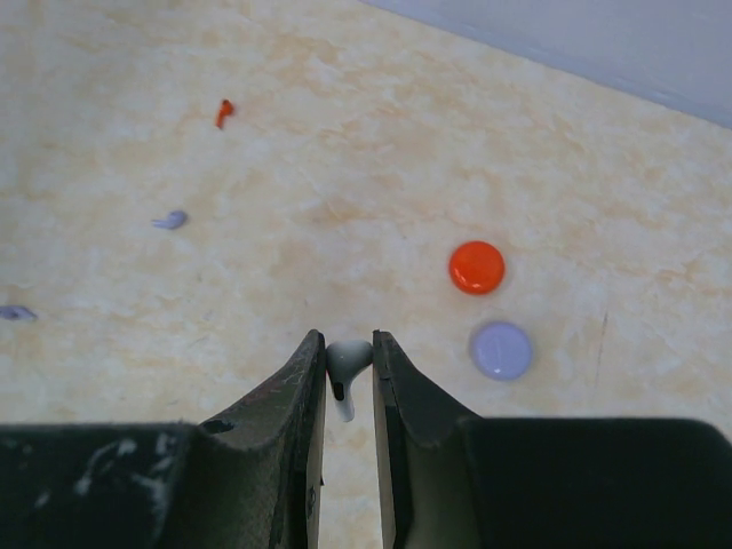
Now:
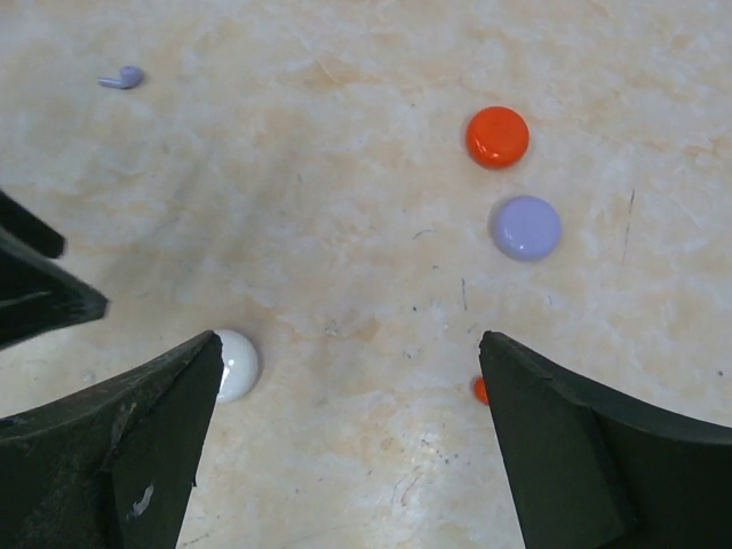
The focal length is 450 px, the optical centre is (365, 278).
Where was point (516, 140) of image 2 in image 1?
[492, 271]
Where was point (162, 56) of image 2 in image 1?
[202, 201]
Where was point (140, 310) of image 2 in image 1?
[171, 415]
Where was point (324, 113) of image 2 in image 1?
[328, 246]
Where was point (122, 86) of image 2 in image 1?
[170, 226]
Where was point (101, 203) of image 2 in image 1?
[147, 323]
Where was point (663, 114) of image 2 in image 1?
[636, 241]
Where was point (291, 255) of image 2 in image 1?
hidden
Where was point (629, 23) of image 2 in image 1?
[603, 158]
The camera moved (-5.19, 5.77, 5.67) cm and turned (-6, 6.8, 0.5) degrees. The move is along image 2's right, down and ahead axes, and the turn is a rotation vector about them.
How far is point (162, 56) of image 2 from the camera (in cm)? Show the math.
Match in image 1: (202, 201)
Lens distortion: small
Corrected for the turn = (202, 201) rotated by (6, -6.8, -0.5) degrees = (133, 148)
Parallax in y = 148 − 56 = 92 px
Pixels from centre = 148 − 278 = -130 px
Depth = (focal length × move down − pixels from centre × move ahead) ÷ parallax = (450 × 5.77 − (-130) × 5.67) ÷ 92 = (2596.5 − (-737.1)) ÷ 92 = 3333.6 ÷ 92 = 36.2 cm
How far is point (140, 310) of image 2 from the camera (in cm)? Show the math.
Match in image 1: (171, 415)
Lens distortion: small
Corrected for the turn = (171, 415) rotated by (6, -6.8, -0.5) degrees = (111, 373)
Parallax in y = 373 − 310 = 63 px
Pixels from centre = 373 − 278 = 95 px
Depth = (focal length × move down − pixels from centre × move ahead) ÷ parallax = (450 × 5.77 − 95 × 5.67) ÷ 63 = (2596.5 − 538.65) ÷ 63 = 2057.85 ÷ 63 = 32.7 cm
